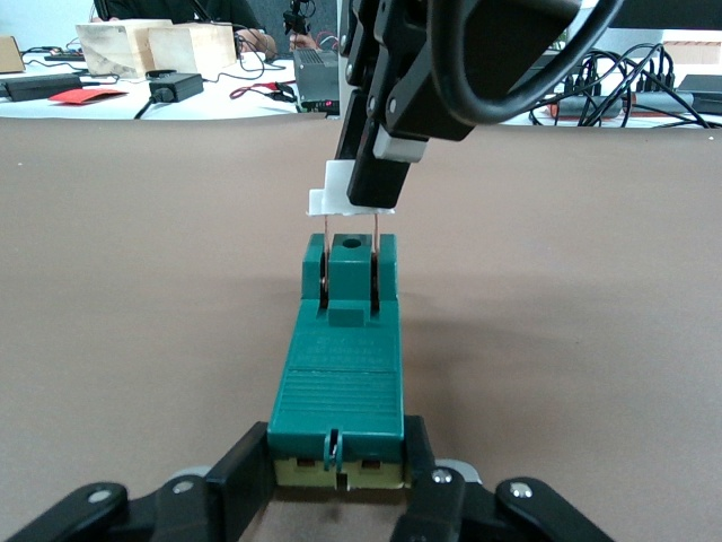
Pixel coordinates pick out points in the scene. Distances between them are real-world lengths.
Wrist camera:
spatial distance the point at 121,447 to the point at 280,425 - 7 cm
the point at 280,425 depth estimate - 13 cm
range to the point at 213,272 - 26 cm
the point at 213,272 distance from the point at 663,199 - 35 cm
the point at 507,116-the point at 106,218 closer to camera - the point at 507,116
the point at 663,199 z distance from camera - 36 cm
